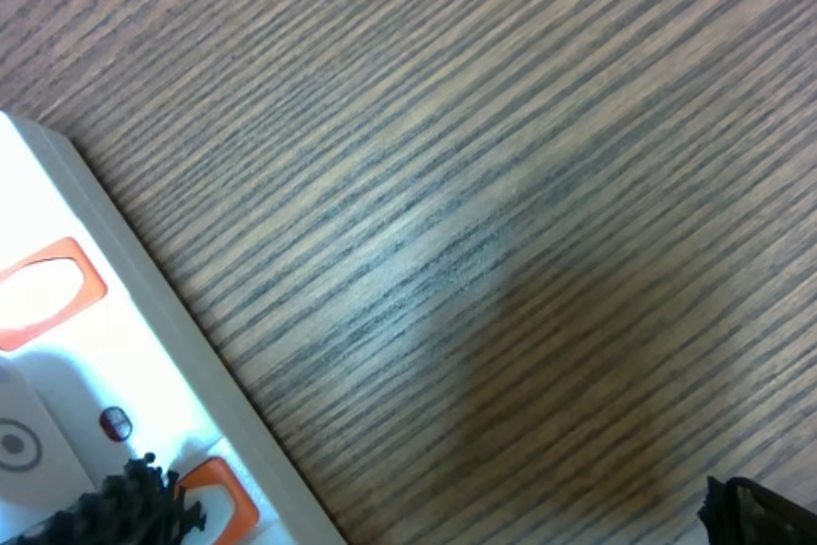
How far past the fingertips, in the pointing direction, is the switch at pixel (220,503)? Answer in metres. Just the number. 0.006
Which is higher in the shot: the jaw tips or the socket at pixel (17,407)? the socket at pixel (17,407)
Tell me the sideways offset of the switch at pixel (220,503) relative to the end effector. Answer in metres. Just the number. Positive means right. -0.044
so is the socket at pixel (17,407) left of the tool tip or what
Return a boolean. true
